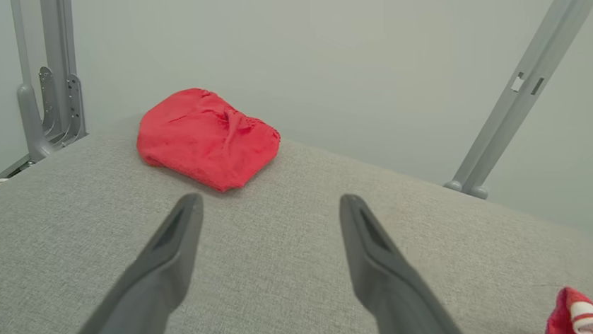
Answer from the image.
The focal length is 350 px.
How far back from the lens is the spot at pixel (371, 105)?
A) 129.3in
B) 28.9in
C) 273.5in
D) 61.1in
B
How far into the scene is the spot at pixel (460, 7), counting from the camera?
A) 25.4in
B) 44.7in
A
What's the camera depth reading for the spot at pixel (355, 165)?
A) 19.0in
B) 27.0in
A
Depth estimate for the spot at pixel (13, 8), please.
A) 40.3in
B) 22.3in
B
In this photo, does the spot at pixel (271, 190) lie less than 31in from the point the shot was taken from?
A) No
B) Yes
B
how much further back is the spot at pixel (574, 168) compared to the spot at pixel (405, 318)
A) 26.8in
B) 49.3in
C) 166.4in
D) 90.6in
A
